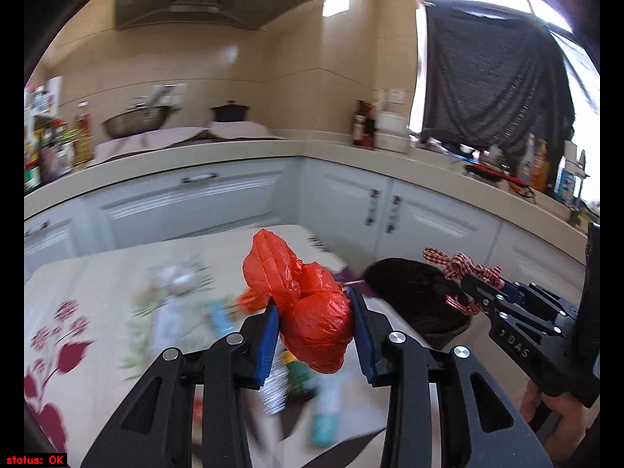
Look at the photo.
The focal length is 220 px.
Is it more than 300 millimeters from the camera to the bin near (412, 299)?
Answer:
Yep.
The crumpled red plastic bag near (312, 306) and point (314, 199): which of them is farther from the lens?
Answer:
point (314, 199)
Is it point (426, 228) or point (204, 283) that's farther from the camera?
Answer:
point (426, 228)
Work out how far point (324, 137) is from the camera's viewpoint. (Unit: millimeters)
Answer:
945
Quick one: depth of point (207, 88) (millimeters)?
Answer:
865
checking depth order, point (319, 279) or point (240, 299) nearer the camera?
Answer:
point (319, 279)
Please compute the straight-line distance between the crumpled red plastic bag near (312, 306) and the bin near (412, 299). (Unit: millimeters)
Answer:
542
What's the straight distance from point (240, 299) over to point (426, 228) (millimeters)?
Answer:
525
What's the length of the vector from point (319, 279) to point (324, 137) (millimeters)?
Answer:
967
